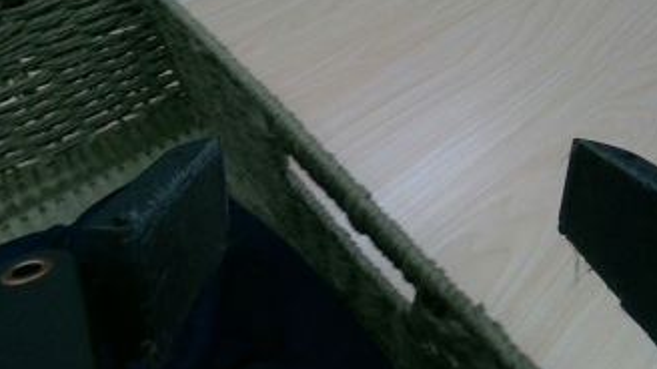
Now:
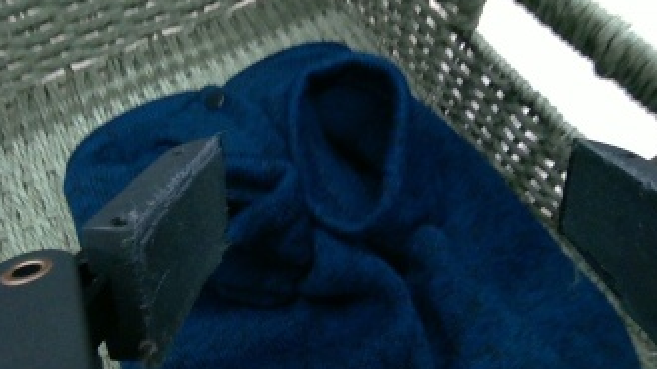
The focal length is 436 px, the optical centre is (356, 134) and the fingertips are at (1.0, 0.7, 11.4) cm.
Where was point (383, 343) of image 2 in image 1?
out of view
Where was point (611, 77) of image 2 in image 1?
[365, 233]
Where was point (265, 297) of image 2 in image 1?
out of view
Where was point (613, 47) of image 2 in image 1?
[358, 211]
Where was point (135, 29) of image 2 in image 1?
out of view
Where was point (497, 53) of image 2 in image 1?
[305, 191]
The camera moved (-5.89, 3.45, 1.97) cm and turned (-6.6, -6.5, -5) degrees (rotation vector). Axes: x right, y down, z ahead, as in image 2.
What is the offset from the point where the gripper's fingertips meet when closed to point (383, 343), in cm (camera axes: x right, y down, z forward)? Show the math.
In image 1: out of view, so can't triangulate
Estimated depth ≈ 15.7 cm
Right of the camera = (x − centre x) × depth / focal length = (383 − 356) × 15.7 / 436 = 1.0 cm
Down from the camera = (y − centre y) × depth / focal length = (343 − 134) × 15.7 / 436 = 7.5 cm
From the fingertips = (right, down, depth) − fingertips = (1.0, 7.5, 15.7) − (1.0, 0.7, 11.4) = (0.0, 6.8, 4.3) cm
Would the fingertips close on that exact spot? no
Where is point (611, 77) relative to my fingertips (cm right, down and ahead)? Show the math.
In image 1: (365, 233)
Lens distortion: small
With the camera's turn undone = (365, 233) rotated by (6.6, 6.5, 5) degrees = (408, 184)
Parallax in x = 408 − 611 = -203 px
Pixels from centre = 408 − 356 = 52 px
Depth = (focal length × move right − pixels from centre × move ahead) / parallax = (436 × (-5.89) − 52 × 1.97) / (-203) = (-2568.04 − 102.44) / (-203) = -2670.48 / (-203) = 13.2 cm
Right of the camera = (x − centre x) × depth / focal length = (611 − 356) × 13.2 / 436 = 7.7 cm
Down from the camera = (y − centre y) × depth / focal length = (77 − 134) × 13.2 / 436 = -1.7 cm
From the fingertips = (right, down, depth) − fingertips = (7.7, -1.7, 13.2) − (1.0, 0.7, 11.4) = (6.7, -2.4, 1.8) cm
Would the fingertips close on that exact spot? no
